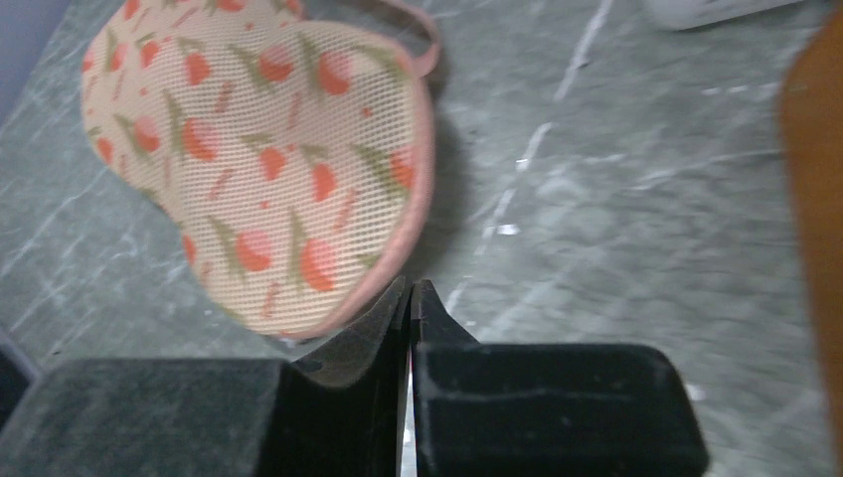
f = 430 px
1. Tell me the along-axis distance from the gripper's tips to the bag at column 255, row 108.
Roughly 5.6 in.
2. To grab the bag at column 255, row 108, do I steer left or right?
Left.
